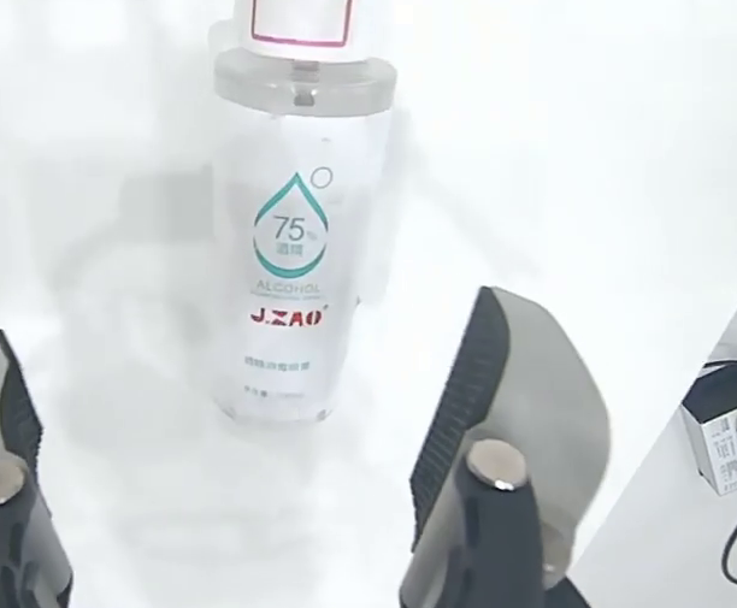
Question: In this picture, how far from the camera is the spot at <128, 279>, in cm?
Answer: 17.4 cm

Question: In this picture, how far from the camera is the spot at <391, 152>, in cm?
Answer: 16.4 cm

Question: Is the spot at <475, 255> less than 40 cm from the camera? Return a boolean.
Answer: True

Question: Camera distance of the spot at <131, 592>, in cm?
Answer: 27.1 cm

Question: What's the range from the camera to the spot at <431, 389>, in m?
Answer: 0.219 m

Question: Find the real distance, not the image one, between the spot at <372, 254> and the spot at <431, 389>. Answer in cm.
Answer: 6.2 cm

